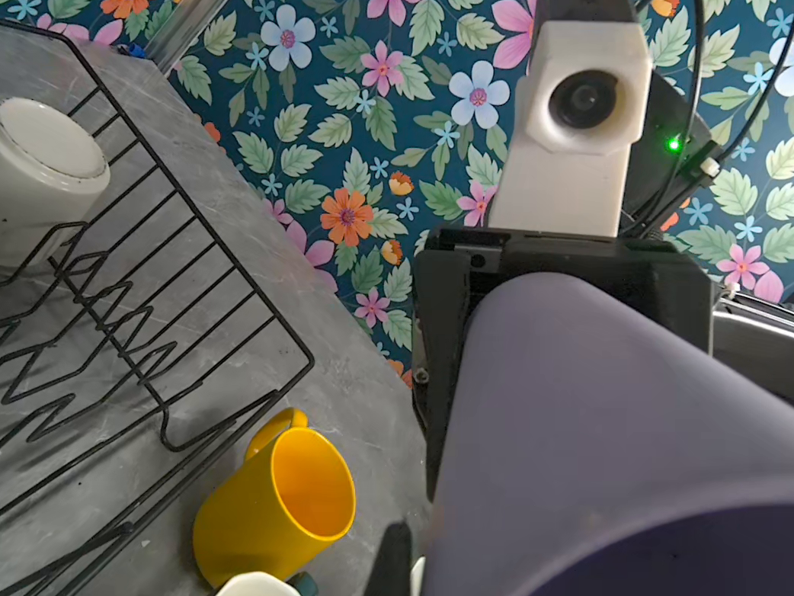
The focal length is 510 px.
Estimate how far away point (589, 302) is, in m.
0.13
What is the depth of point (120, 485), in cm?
36.1
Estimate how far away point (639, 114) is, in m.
0.15
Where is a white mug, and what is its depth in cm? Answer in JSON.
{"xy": [22, 174], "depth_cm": 32.1}
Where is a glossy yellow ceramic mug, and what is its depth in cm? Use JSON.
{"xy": [281, 511], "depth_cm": 33.3}
